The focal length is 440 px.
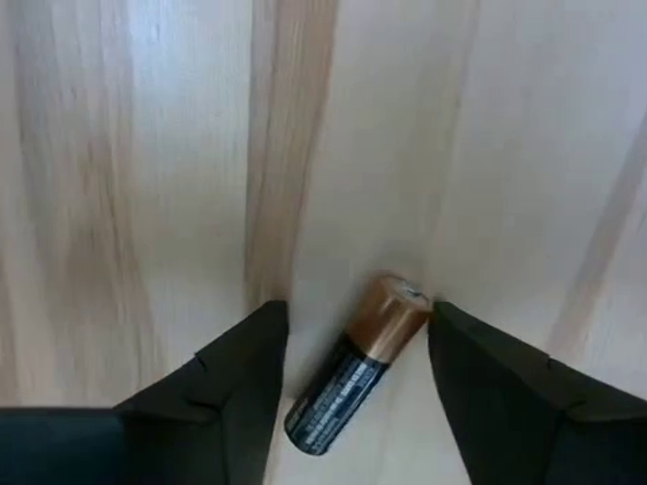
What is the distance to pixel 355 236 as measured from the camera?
101 millimetres

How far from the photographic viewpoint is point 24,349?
113 mm

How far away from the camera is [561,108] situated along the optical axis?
90mm

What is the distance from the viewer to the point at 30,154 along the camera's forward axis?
8.9cm

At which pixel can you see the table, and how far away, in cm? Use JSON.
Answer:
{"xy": [77, 202], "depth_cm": 9.4}

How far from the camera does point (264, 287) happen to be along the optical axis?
0.105 metres

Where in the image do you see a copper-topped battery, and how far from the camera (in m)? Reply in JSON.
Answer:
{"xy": [356, 365], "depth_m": 0.104}

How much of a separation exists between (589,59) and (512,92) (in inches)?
0.61

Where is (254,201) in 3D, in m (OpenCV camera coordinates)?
(-0.015, -0.009, 0.096)

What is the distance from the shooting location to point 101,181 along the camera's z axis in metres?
0.092

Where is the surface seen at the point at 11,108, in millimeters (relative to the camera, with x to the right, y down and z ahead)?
(-62, -27, 85)

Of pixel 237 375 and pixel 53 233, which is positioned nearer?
pixel 237 375

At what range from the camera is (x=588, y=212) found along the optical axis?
10.1cm

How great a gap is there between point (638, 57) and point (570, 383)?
66mm

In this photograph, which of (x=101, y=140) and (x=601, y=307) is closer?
(x=101, y=140)

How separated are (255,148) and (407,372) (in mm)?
72

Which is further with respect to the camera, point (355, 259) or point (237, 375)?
point (355, 259)

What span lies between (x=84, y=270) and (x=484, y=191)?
9.5cm

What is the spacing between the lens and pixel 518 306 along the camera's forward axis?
0.364ft
